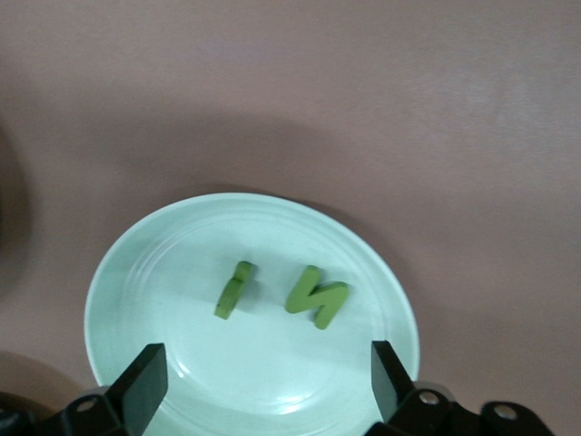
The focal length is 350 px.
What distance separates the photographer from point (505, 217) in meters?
0.20

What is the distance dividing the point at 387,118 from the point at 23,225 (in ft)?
0.79

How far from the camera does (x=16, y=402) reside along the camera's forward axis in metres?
0.27

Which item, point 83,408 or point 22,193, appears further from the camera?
point 22,193

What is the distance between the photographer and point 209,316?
22.7 centimetres

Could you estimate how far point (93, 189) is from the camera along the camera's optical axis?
218 mm

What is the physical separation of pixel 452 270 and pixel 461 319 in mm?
34

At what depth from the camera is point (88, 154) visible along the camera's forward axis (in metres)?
0.21

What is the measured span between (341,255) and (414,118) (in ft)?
0.28

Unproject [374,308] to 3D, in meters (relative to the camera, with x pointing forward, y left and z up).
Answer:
(0.211, -0.050, -0.054)

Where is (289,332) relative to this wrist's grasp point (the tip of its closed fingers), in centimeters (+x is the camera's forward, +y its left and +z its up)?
(6.1, -0.9, -1.3)

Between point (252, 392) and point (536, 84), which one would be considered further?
point (252, 392)

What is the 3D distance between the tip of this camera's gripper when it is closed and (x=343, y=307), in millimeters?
67

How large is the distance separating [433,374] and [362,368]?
0.05 metres

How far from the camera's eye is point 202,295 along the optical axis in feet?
0.73

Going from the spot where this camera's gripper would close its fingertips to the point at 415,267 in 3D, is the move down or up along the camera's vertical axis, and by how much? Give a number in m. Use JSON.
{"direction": "up", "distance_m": 0.031}

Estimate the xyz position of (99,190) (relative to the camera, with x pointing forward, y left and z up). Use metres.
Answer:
(0.218, 0.121, 0.018)

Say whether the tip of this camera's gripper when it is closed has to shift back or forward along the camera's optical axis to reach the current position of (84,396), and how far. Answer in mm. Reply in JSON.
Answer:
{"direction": "back", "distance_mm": 58}

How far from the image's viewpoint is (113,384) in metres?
0.12

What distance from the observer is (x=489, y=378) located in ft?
0.74

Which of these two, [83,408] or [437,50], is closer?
[83,408]

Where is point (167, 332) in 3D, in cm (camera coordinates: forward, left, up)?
(23.3, 8.3, -7.5)

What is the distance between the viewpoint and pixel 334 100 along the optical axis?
0.627 feet

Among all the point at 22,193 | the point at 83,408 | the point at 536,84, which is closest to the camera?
the point at 83,408

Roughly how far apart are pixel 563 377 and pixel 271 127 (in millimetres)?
239

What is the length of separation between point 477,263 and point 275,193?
0.417 feet

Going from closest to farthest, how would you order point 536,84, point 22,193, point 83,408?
point 83,408 → point 536,84 → point 22,193
